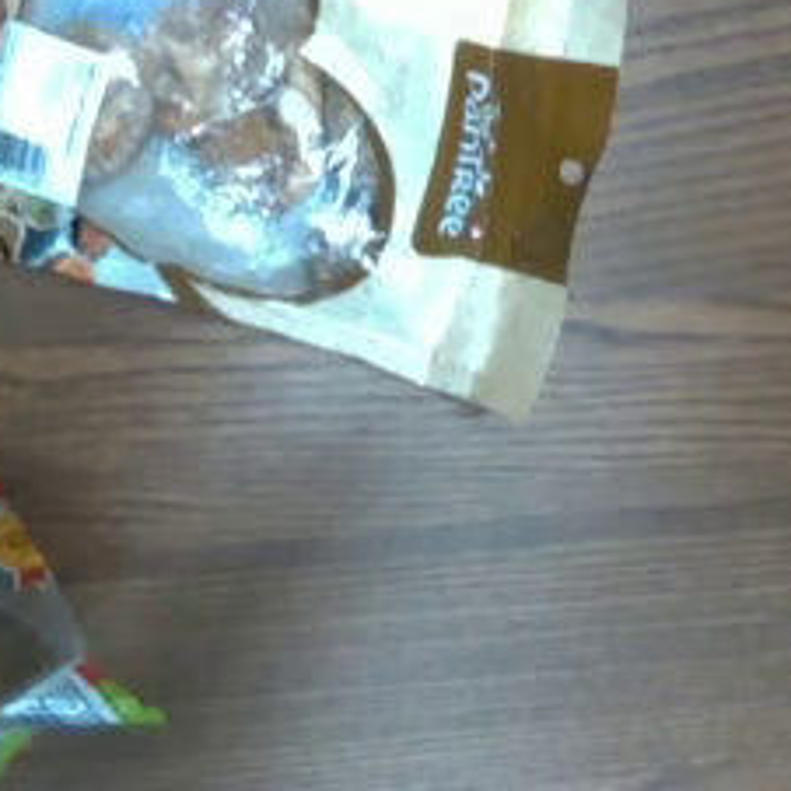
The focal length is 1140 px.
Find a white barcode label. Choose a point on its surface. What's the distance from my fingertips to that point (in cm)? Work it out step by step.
Where the fingertips would meet: at (418, 707), depth ≈ 9.5 cm
White barcode label: at (22, 155), depth ≈ 34.3 cm
Ahead = object depth - fingertip depth = 34.3 - 9.5 = 24.8 cm
Right of the fingertips ≈ -12.2 cm
Down from the fingertips ≈ -7.9 cm
Total distance = √(ahead² + right² + down²) = √(24.8² + (-12.2)² + (-7.9)²) = 28.7 cm
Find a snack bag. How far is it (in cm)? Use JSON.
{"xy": [271, 141], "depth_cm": 35.5}
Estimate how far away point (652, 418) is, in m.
0.398
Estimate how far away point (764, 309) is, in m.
0.406
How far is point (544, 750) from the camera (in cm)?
38.8
